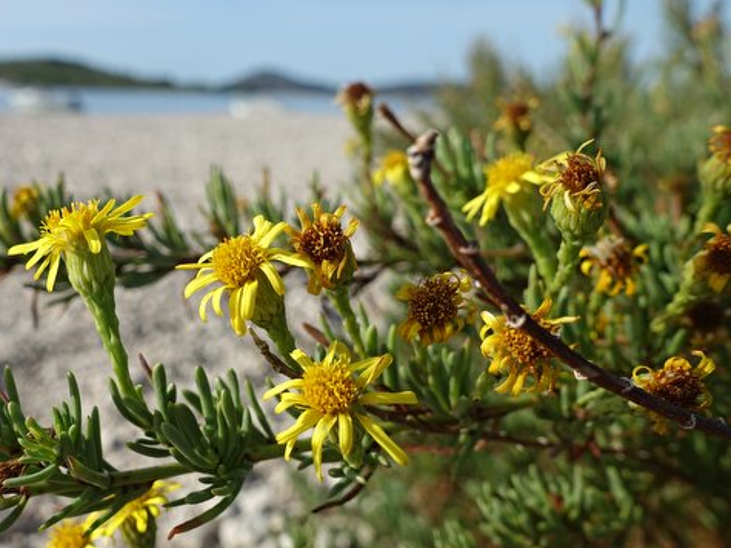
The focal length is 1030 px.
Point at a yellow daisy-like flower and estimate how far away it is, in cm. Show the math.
Location: (337, 402)
Endpoints: (263, 394), (414, 404)
Size in pixels = √((414 - 263)² + (404 - 394)²) = 151 px
Real size ≈ 2.4 cm
Distance from the camera = focal length × real size / size in pixels = 1030 × 2.4 / 151 = 16.4 cm
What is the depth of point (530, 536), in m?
0.244
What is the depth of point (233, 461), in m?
0.170
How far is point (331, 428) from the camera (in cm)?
16.3
